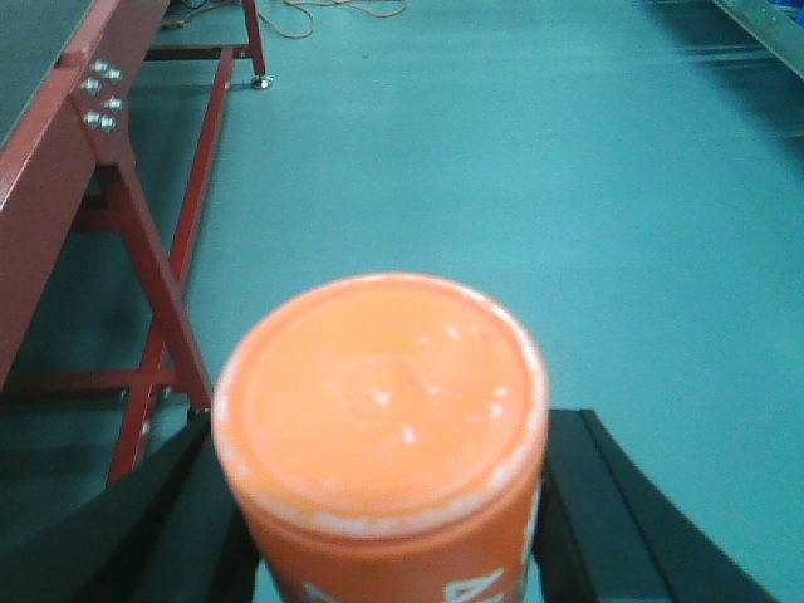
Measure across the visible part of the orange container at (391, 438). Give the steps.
Actual size ≈ 5.1 cm
Edges: (214, 438), (545, 438)
Size in pixels = 545 − 214 = 331 px
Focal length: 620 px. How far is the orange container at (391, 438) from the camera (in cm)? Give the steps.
Distance = focal length × actual size / size in pixels = 620 × 5.1 / 331 = 9.6 cm
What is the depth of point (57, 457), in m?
1.243
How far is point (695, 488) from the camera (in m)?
1.171
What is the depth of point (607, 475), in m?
0.107
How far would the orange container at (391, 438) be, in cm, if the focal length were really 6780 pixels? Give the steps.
Distance = focal length × actual size / size in pixels = 6780 × 5.1 / 331 = 104.5 cm
